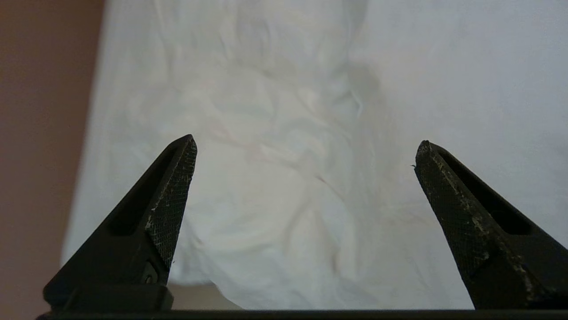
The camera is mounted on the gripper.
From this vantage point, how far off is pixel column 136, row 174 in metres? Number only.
0.719

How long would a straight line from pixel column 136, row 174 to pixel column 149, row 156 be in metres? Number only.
0.075

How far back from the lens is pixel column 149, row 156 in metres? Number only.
0.688

